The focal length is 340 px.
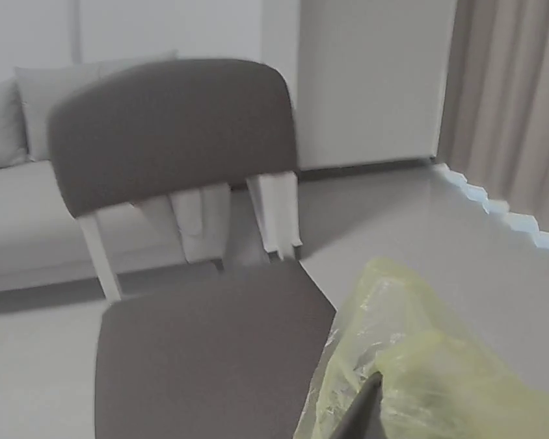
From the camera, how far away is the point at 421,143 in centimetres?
205.1

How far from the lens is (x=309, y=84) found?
1771mm

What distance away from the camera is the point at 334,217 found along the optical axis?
1663mm

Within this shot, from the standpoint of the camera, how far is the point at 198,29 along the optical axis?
1.543 meters

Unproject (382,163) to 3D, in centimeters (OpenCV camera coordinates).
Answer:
(68.4, -36.1, 210.0)

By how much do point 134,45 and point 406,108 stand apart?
5.104 feet

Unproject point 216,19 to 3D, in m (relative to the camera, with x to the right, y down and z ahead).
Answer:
(-0.332, -0.941, 1.526)

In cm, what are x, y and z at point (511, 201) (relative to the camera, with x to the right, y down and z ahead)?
(119.1, -8.2, 143.2)

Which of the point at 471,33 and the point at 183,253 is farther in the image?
the point at 471,33

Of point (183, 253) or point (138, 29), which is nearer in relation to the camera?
point (183, 253)

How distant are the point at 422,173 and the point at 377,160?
33.5 cm

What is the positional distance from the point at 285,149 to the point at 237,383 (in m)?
0.374

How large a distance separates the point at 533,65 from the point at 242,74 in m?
1.485

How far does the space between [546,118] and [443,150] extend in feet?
2.822

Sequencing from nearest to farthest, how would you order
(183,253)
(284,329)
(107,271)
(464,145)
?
(284,329) → (107,271) → (183,253) → (464,145)

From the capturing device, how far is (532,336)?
84.9cm

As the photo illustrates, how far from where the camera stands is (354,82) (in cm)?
179.5

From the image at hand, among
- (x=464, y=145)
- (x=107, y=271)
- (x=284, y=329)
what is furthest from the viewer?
(x=464, y=145)

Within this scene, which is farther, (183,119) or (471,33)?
(471,33)

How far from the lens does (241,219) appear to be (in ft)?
5.635

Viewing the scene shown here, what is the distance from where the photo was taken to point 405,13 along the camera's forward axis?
5.350 ft

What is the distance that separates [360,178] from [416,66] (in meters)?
0.785

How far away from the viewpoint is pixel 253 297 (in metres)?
0.580
